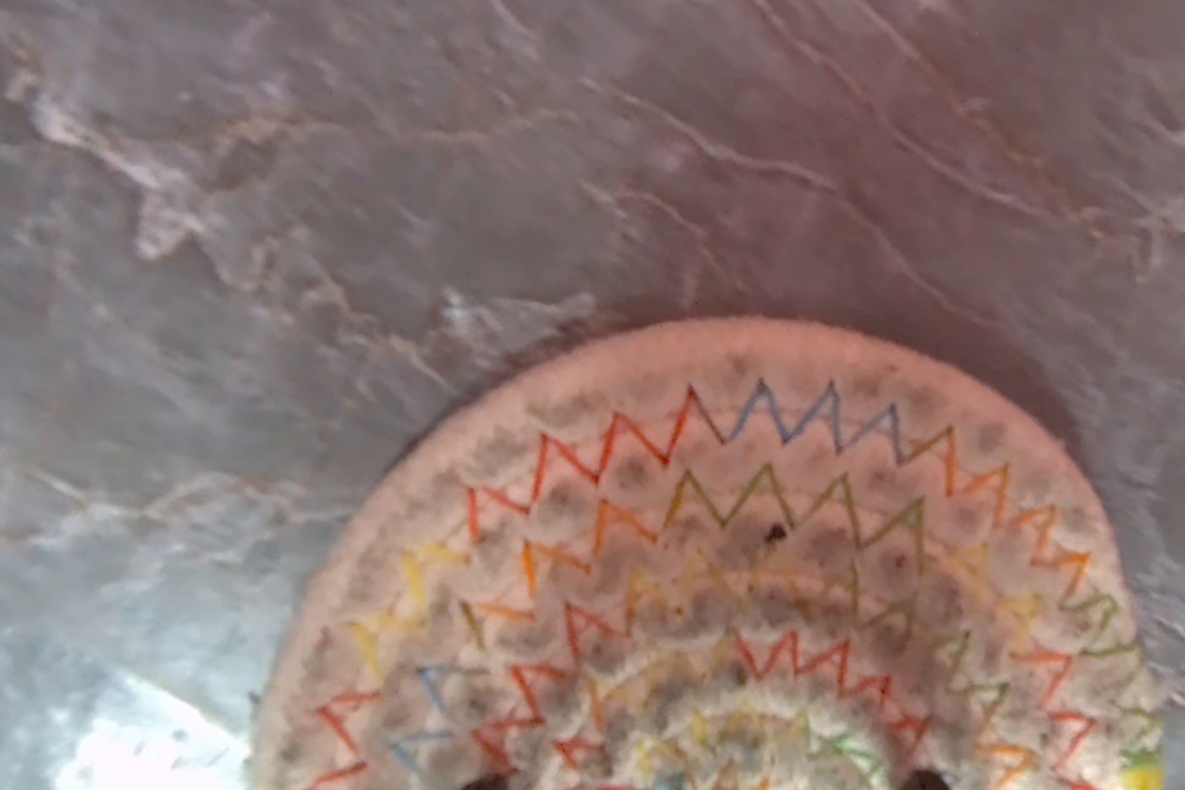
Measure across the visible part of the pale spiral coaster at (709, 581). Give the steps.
Real size ≈ 10.3 cm
Edges: (258, 713), (1158, 713)
Size in the image = 1158 - 258 = 900 px
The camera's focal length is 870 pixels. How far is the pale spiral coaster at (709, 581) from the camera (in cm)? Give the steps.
Distance from the camera = focal length × real size / size in the image = 870 × 10.3 / 900 = 10.0 cm
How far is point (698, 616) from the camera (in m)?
0.093
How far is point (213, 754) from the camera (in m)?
0.098
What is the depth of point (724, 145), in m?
0.096
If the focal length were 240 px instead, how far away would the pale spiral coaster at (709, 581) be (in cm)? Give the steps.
Distance from the camera = focal length × real size / size in the image = 240 × 10.3 / 900 = 2.7 cm
